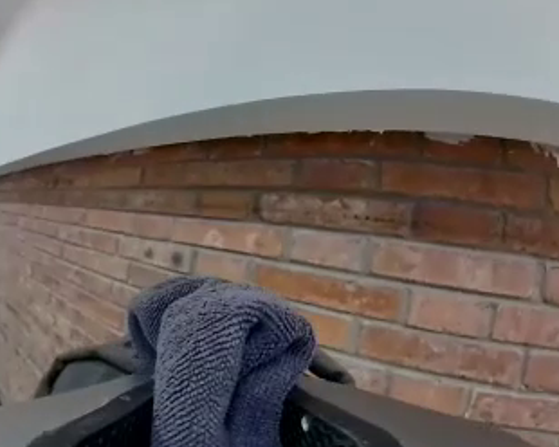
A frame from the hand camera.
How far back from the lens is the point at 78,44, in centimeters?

roughly 52.5 centimeters

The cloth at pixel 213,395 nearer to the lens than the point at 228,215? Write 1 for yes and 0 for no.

1

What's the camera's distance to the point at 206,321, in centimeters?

roughly 7.4 centimeters

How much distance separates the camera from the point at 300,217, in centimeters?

roughly 42.8 centimeters

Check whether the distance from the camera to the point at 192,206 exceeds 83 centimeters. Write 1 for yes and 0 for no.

0

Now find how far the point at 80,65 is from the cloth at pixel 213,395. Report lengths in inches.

roughly 30.3 inches

